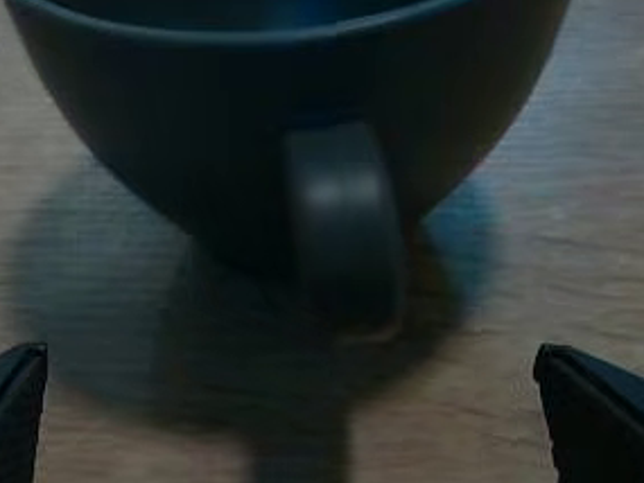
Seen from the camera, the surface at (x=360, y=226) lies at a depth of 9.6 centimeters.
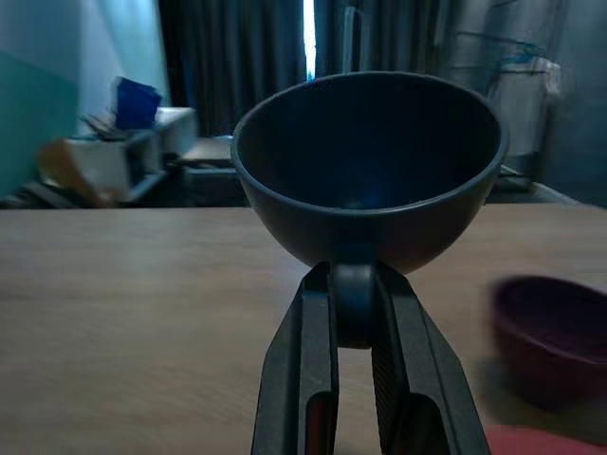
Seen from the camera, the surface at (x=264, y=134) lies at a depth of 14.9 centimeters.
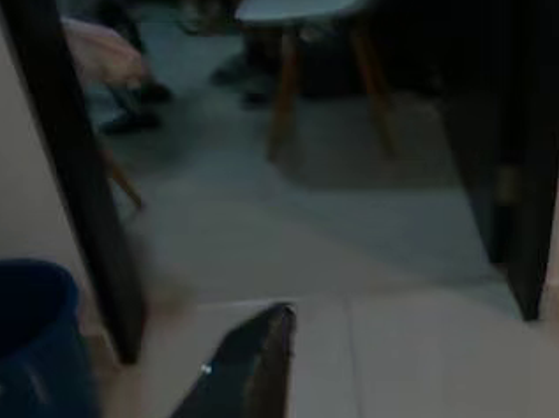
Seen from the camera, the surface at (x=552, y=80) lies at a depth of 102.3 centimeters.
